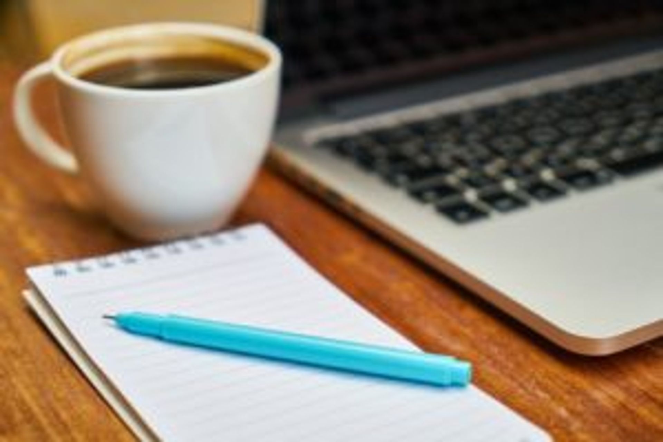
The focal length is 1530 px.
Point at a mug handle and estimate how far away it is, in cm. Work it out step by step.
Pixel: (34, 126)
Edges: (23, 75), (56, 167)
Size in the image = sqrt((56 - 23)^2 + (167 - 75)^2) = 98 px
Physical size: about 4.0 cm
Distance from the camera = focal length * physical size / size in the image = 1530 * 4.0 / 98 = 62.4 cm
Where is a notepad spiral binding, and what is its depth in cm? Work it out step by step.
Pixel: (146, 253)
Edges: (52, 271), (243, 234)
Size in the image = sqrt((243 - 52)^2 + (271 - 234)^2) = 195 px
Physical size: about 7.5 cm
Distance from the camera = focal length * physical size / size in the image = 1530 * 7.5 / 195 = 58.8 cm
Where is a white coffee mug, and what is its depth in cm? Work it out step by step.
Pixel: (159, 126)
Edges: (14, 113), (268, 136)
Size in the image = sqrt((268 - 14)^2 + (136 - 113)^2) = 255 px
Physical size: about 9.9 cm
Distance from the camera = focal length * physical size / size in the image = 1530 * 9.9 / 255 = 59.4 cm
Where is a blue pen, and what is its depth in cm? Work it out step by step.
Pixel: (300, 349)
Edges: (107, 317), (470, 376)
Size in the image = sqrt((470 - 107)^2 + (376 - 317)^2) = 368 px
Physical size: about 12.6 cm
Distance from the camera = focal length * physical size / size in the image = 1530 * 12.6 / 368 = 52.4 cm
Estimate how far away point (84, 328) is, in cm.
53.9
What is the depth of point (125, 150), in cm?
58.2
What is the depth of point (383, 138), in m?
0.68
